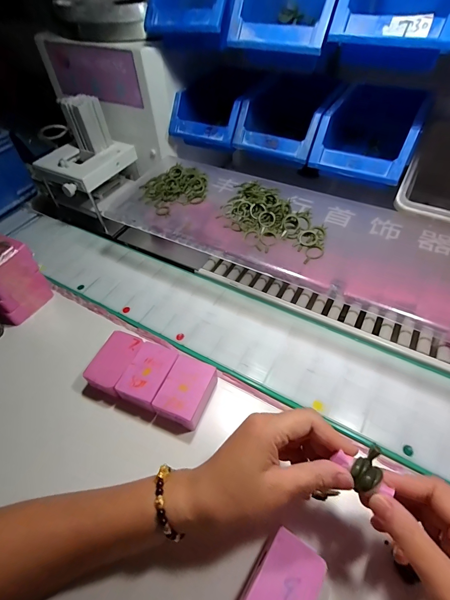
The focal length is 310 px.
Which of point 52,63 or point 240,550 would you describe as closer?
point 240,550

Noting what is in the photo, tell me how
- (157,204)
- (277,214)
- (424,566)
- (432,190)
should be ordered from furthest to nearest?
(432,190), (157,204), (277,214), (424,566)

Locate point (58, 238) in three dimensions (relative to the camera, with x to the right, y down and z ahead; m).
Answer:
(-0.294, -0.108, 0.548)

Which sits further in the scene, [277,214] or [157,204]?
[157,204]

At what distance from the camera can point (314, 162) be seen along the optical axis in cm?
43.8

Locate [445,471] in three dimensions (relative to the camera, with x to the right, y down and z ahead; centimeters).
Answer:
(21.4, 16.7, 30.2)

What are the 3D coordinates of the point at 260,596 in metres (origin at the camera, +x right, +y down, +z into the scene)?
(0.027, 0.221, 0.232)

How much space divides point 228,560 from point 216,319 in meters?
0.256

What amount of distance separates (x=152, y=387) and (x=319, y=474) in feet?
0.633

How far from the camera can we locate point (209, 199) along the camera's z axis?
445 millimetres

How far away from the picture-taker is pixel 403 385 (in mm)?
354

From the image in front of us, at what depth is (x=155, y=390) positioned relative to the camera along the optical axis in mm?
343

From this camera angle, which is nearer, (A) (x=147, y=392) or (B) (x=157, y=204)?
(A) (x=147, y=392)

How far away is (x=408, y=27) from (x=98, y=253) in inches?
19.12

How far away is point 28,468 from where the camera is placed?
51.3cm

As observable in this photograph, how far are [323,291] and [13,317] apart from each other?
0.443 m

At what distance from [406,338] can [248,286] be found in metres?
0.226

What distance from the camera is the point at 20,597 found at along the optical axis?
0.785 ft

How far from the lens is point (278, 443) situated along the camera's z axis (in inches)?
9.37

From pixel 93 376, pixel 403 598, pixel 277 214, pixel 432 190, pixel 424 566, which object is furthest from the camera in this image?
pixel 432 190

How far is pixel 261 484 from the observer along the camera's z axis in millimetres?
223

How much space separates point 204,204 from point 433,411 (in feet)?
1.235

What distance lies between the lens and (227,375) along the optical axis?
0.379 meters
